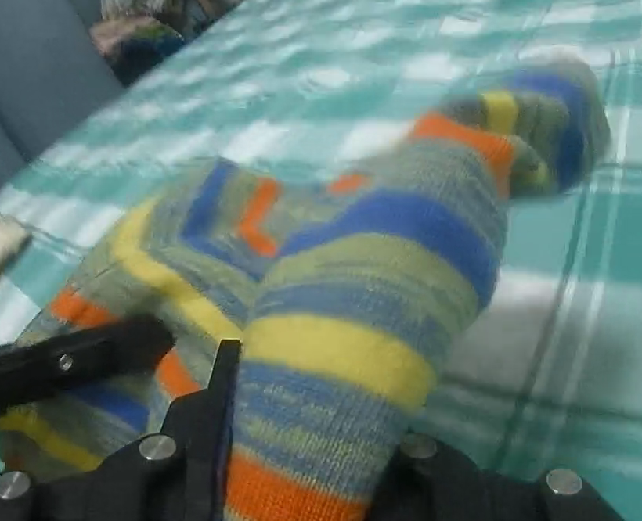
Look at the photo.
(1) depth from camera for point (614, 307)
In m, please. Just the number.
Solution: 0.205
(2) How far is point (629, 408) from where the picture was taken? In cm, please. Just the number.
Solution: 17.0
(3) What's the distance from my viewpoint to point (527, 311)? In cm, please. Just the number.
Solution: 23.0
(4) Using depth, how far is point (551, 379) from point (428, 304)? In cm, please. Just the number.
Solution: 14.9
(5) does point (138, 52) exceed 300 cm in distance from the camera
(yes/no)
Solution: no
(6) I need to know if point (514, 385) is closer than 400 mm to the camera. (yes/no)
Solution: yes
